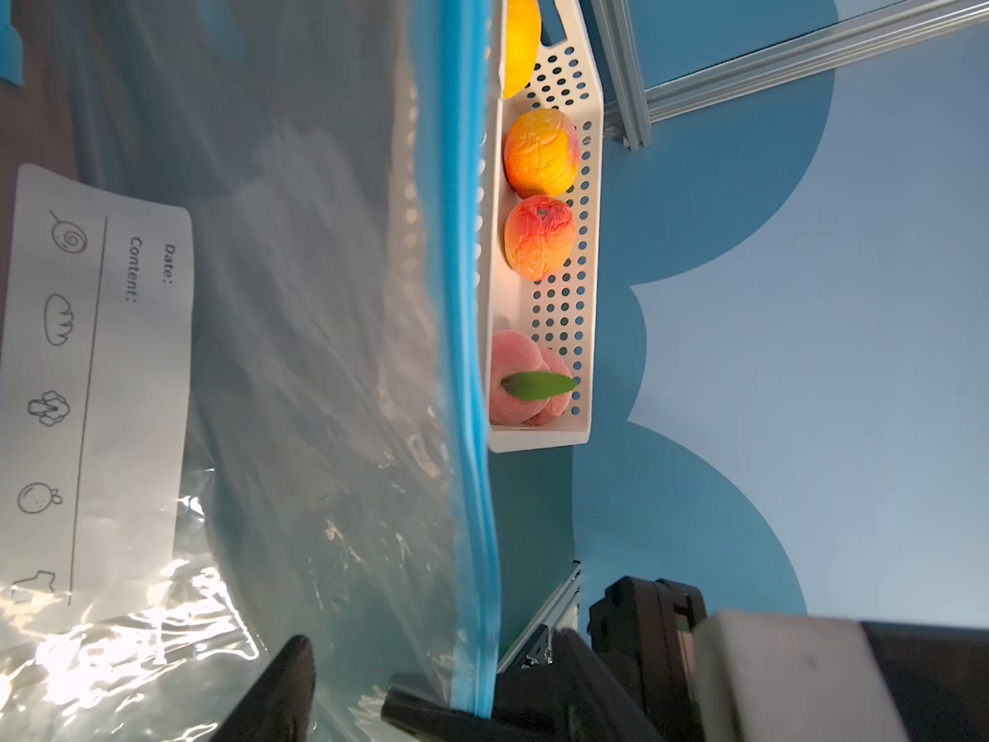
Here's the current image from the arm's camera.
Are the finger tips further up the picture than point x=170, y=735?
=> Yes
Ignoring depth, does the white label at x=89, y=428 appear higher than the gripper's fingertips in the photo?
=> Yes
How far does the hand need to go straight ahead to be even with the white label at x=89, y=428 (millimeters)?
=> 56 mm
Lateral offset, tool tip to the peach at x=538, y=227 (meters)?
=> Right: 0.095 m
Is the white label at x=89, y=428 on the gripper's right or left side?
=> Left
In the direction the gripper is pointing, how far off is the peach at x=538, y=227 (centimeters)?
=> 33.9 cm
